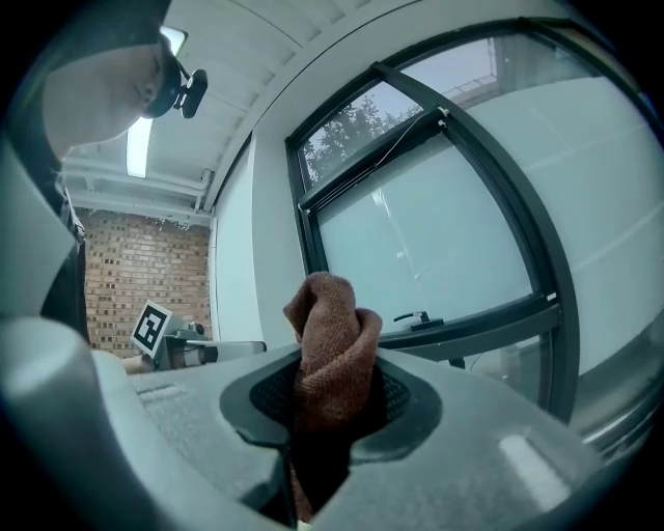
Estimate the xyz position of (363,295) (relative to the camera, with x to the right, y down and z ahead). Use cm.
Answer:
(14.1, 14.3, 71.3)

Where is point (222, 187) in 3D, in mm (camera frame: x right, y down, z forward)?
(-1345, -939, 1552)

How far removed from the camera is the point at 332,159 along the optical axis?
36.63 inches

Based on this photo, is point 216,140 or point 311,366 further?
point 216,140

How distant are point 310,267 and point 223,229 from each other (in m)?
1.014

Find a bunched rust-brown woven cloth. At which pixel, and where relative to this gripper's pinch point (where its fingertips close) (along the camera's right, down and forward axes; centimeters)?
(329,352), offset (0.5, -0.9, -3.4)

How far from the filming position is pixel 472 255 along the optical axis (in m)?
0.446

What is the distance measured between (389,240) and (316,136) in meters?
1.107

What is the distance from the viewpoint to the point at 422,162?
0.570m

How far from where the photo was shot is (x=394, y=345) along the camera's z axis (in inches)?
20.98

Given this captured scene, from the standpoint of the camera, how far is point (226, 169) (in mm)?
1343

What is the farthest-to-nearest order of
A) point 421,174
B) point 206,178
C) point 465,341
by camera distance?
point 206,178 > point 421,174 > point 465,341

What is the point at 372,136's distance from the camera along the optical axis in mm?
752

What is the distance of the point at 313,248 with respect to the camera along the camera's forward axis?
2.737ft

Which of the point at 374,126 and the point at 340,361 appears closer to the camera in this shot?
the point at 340,361

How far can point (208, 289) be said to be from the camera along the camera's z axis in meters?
1.518

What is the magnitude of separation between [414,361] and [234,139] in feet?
6.055

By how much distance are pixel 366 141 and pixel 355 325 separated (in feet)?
3.438
